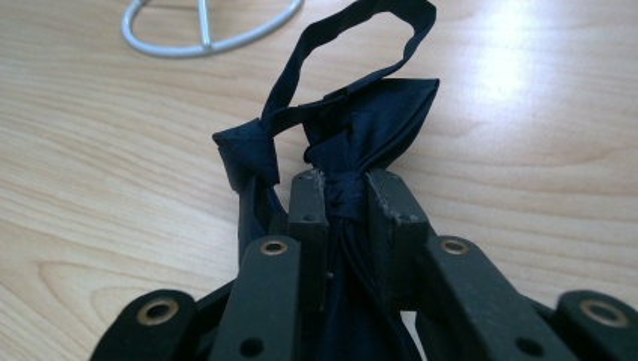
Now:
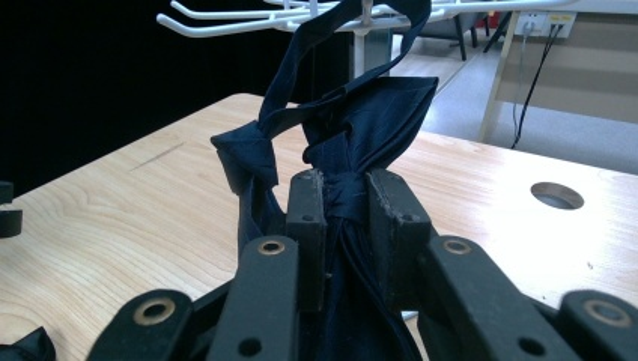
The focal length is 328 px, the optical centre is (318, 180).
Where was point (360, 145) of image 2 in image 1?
moved
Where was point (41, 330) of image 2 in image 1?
out of view
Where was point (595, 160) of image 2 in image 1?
out of view
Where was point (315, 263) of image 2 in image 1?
on the gripper
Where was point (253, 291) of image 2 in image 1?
on the gripper
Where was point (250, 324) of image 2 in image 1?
on the gripper
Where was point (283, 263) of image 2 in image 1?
on the gripper
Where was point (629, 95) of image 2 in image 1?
out of view
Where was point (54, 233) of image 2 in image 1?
out of view
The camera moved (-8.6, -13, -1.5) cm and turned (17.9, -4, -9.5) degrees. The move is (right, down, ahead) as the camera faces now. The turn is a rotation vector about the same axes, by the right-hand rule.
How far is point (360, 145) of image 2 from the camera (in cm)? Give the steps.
Match in image 1: it moved, so can't triangulate
Depth by eye ~ 11.3 cm
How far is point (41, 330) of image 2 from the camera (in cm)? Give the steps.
Match in image 1: out of view, so can't triangulate
Depth by eye ~ 24.0 cm
